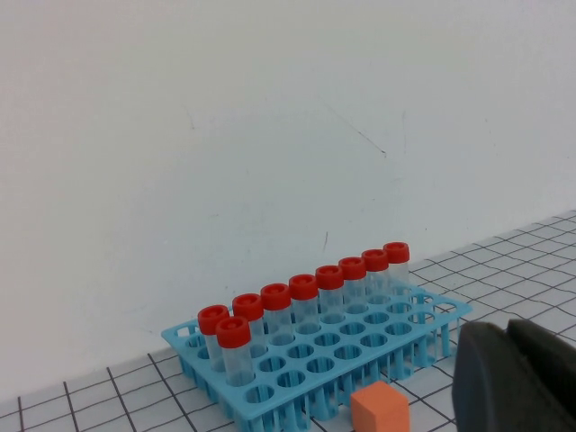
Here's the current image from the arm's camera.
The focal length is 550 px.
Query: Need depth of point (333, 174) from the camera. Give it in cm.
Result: 77.8 cm
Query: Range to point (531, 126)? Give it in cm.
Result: 96.6 cm
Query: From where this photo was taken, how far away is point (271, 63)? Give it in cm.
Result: 69.6 cm
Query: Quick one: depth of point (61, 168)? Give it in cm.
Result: 59.8 cm
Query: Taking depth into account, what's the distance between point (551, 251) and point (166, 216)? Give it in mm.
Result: 605 mm
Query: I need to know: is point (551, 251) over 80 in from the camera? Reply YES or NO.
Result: NO
